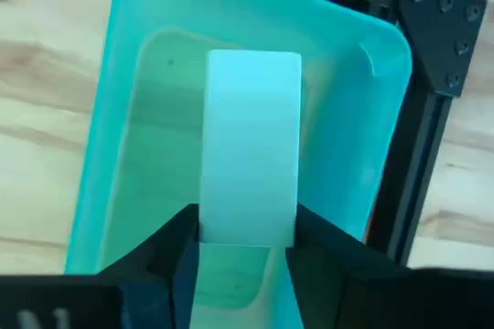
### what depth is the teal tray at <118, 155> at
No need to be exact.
~18 cm

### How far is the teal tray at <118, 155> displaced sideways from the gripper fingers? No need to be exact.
6 cm left

